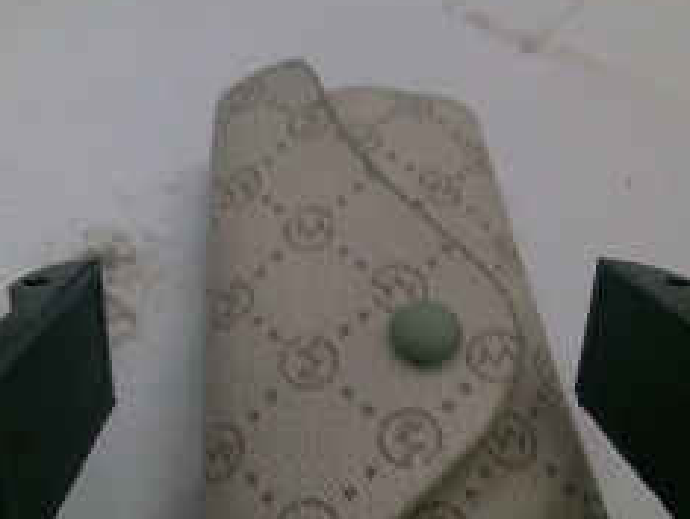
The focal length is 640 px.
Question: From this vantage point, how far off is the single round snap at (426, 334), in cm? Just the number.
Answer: 9.3

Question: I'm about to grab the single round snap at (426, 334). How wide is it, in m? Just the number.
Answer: 0.010

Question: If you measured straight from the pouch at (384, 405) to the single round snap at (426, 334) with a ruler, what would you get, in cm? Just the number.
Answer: 1.2

